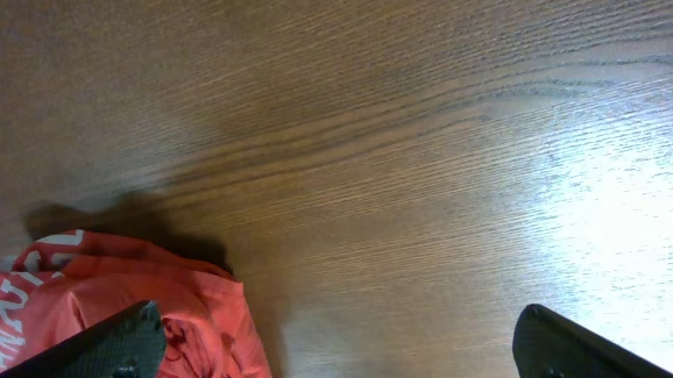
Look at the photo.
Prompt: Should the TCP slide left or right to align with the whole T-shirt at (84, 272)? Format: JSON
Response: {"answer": "left"}

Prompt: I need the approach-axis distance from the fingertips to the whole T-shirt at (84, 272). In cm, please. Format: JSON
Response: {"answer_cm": 13}

